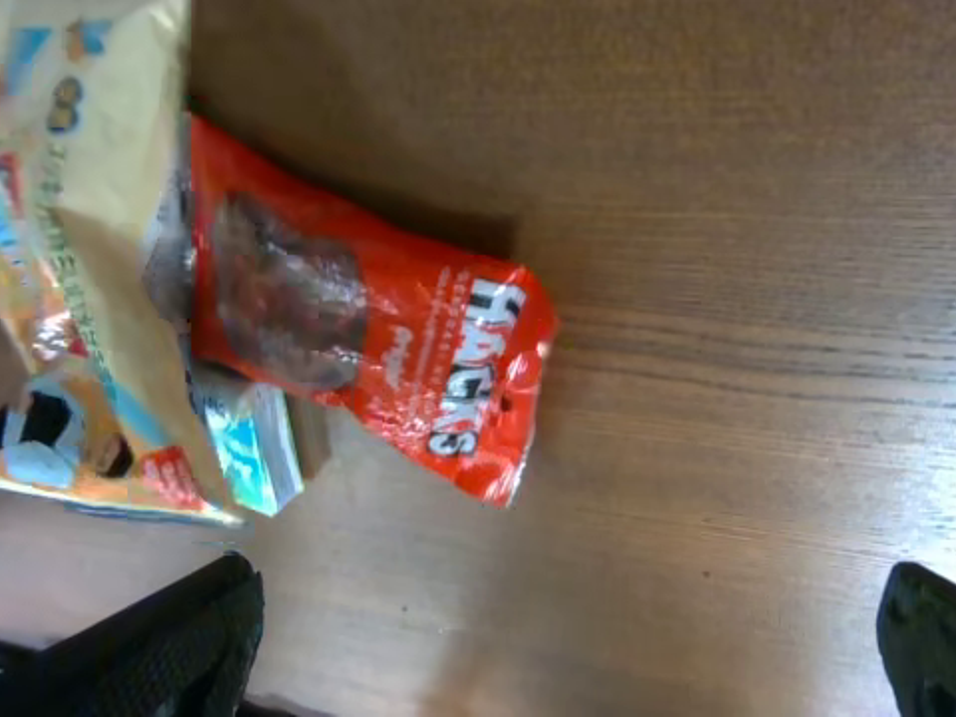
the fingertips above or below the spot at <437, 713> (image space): above
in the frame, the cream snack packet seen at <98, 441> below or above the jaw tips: above
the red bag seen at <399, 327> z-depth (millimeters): 238
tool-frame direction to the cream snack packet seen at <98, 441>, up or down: down
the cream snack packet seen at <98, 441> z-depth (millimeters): 242
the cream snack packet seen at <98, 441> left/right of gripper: left
